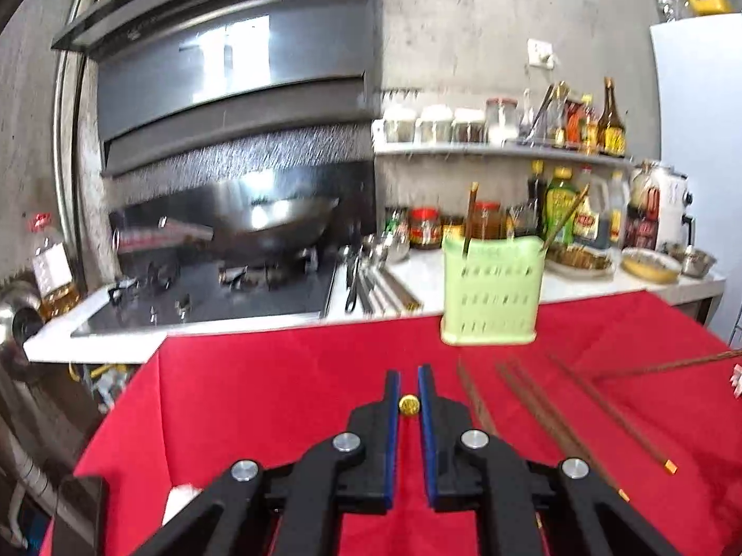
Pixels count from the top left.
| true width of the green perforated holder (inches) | 5.2 |
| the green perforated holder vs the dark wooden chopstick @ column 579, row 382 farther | green perforated holder |
